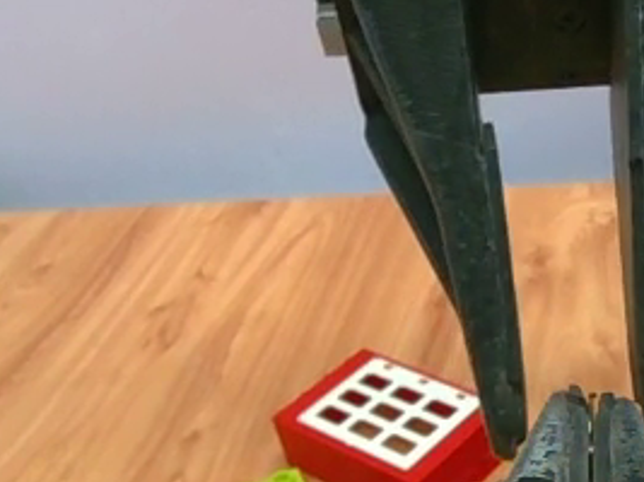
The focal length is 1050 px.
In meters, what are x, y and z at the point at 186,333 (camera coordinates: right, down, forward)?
(-0.077, 0.057, 0.674)

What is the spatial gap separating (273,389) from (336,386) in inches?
2.97

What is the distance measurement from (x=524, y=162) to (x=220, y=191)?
254 mm

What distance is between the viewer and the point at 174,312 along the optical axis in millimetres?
701

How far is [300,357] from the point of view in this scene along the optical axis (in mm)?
620

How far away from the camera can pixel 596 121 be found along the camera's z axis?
76.5 centimetres

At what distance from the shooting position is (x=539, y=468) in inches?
4.30

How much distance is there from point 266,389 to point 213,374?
4.0 cm

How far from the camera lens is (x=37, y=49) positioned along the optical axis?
88.2cm

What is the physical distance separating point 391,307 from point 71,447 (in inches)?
7.48

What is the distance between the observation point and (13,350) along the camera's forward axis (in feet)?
2.307

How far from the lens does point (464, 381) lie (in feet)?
1.847

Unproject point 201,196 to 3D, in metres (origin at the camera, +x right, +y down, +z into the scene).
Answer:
(-0.092, -0.035, 0.909)

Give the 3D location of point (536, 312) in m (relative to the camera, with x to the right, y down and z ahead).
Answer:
(0.125, 0.041, 0.604)

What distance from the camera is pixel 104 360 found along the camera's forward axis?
0.670m

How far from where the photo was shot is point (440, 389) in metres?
0.509

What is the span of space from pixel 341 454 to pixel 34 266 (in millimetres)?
374

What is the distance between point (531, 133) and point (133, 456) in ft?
1.237
